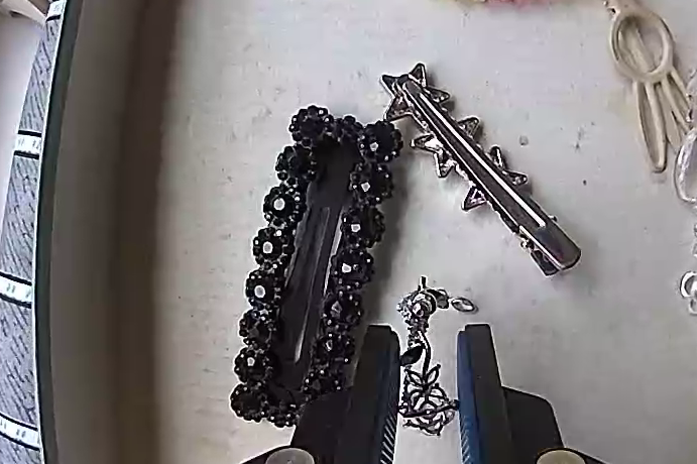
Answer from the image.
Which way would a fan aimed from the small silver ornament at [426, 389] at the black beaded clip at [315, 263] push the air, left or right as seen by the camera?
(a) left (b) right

(a)

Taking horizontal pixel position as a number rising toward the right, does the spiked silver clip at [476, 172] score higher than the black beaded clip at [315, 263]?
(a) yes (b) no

(a)

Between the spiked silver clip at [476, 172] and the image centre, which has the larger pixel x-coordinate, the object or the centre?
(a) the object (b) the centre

(a)

